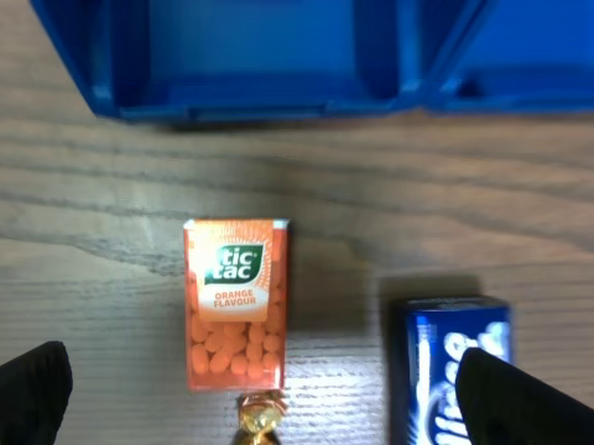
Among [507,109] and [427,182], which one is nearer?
[507,109]

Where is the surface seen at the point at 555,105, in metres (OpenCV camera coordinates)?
(0.088, -0.040, 0.147)

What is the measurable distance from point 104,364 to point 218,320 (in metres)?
0.054

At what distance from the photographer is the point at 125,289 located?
0.155 m

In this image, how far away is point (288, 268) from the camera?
0.534 ft

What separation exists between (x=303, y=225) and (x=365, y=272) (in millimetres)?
32

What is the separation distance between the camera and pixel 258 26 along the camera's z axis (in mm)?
160

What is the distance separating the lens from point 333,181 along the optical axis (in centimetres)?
16.5

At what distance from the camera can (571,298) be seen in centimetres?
17.6

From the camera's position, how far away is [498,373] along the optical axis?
3.32 inches

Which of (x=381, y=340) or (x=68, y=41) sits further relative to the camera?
(x=381, y=340)

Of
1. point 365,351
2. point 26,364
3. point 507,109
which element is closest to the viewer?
point 26,364

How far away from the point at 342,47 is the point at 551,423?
14.2cm

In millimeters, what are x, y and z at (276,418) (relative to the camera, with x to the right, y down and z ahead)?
(-8, 77, 156)

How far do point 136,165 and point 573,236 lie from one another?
0.181 meters

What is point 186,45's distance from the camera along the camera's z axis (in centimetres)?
15.7

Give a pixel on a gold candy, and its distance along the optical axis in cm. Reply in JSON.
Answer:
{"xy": [261, 418], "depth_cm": 15.5}

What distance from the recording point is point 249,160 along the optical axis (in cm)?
16.1

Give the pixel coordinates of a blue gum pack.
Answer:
(449, 364)
